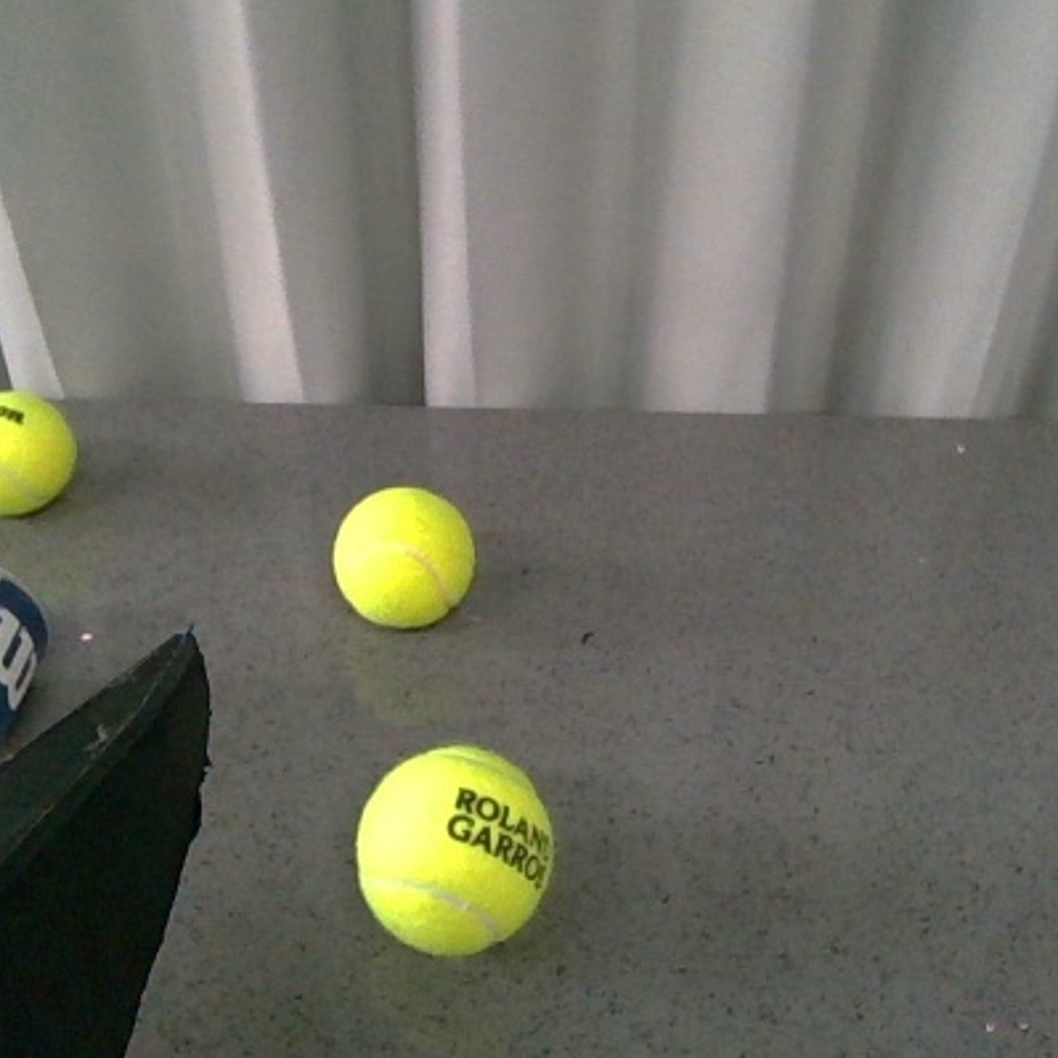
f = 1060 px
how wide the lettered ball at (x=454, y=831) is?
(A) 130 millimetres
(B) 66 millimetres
B

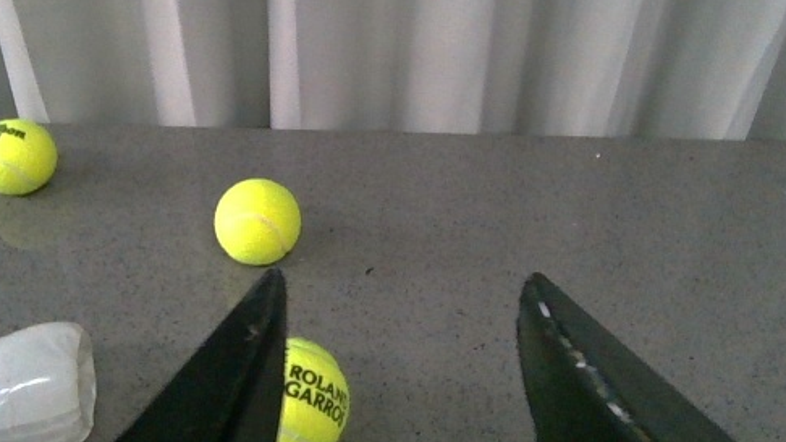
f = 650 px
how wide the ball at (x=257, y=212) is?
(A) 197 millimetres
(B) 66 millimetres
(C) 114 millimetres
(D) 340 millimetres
B

